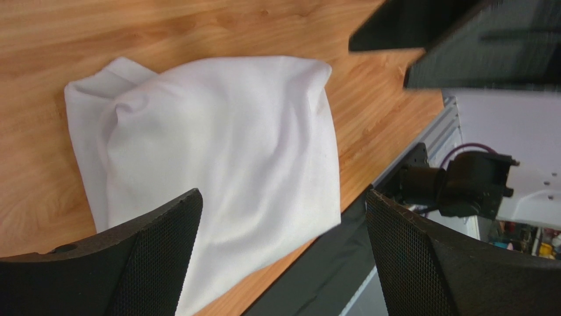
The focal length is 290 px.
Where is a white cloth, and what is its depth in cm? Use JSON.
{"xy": [217, 126], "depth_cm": 22.8}
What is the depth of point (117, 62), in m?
0.200
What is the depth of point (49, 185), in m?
0.182
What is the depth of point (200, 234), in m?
0.214
